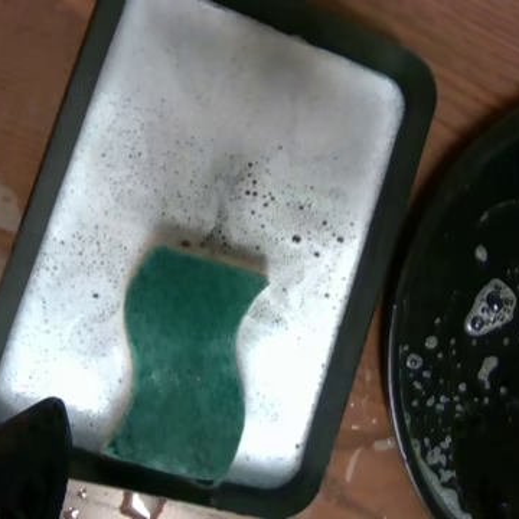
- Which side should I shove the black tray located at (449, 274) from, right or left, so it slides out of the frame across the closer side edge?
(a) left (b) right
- a
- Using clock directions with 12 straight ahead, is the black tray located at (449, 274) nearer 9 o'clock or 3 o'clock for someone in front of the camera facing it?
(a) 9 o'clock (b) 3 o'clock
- a
